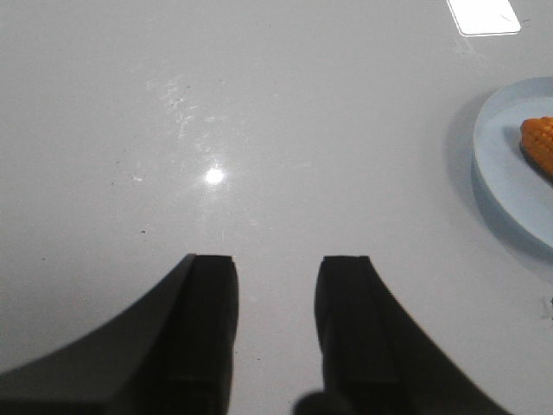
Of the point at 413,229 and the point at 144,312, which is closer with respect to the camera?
the point at 144,312

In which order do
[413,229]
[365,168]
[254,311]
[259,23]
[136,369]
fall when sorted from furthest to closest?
[259,23], [365,168], [413,229], [254,311], [136,369]

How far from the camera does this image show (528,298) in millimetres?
317

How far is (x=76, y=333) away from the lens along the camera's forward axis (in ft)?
0.977

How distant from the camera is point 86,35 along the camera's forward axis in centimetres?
43.4

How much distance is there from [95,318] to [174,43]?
0.273m

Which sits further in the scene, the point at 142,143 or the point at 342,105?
the point at 342,105

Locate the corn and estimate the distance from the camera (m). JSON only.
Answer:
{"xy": [540, 143], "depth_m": 0.352}

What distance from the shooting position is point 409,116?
395 millimetres

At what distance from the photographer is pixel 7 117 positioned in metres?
0.383

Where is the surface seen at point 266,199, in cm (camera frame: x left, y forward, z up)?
(0.9, 35.0, -0.9)

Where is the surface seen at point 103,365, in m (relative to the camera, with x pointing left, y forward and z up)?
(0.028, 0.070, -0.029)

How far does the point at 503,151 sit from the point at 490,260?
0.105 metres

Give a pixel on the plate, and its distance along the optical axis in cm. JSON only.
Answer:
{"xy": [501, 147], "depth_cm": 37.8}

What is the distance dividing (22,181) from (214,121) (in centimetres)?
16.7

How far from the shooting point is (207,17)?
0.451 metres

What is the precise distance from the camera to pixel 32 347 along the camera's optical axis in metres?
0.292

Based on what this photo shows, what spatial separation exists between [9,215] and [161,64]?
19.1 cm

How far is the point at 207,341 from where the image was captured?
83 millimetres
